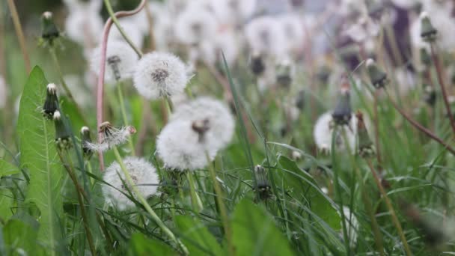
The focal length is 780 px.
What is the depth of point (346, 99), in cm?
64.5
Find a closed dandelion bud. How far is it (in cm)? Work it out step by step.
Pixel: (343, 106)
Opposite edges: (340, 124), (346, 80)
Size in the image = sqrt((346 - 340)^2 + (124 - 80)^2) = 44 px
Real size: about 3.7 cm
Distance from the camera = focal length * real size / size in the image = 780 * 3.7 / 44 = 65.6 cm
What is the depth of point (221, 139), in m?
0.551
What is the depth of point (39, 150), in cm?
67.7
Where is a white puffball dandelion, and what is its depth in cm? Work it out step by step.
Pixel: (209, 114)
Opposite edges: (180, 105), (233, 129)
Size in the image = sqrt((233 - 180)^2 + (129 - 105)^2) = 58 px
Real size: about 4.1 cm
Distance from the camera = focal length * real size / size in the image = 780 * 4.1 / 58 = 55.1 cm
